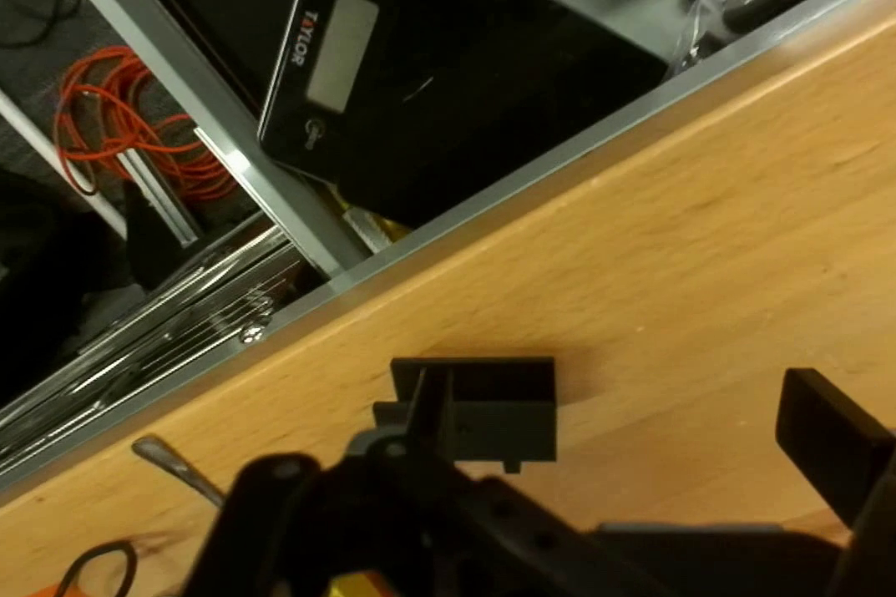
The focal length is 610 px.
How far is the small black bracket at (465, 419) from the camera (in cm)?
26.3
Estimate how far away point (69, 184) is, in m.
1.28
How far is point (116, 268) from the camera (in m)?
1.36
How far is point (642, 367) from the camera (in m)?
0.28
